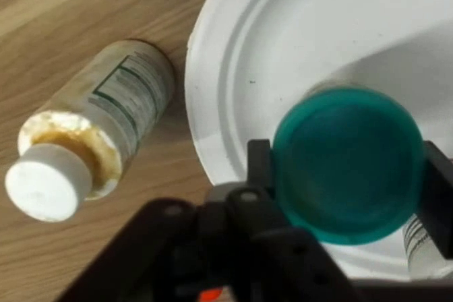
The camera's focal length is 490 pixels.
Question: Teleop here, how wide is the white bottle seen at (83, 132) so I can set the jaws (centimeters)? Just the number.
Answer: 4.0

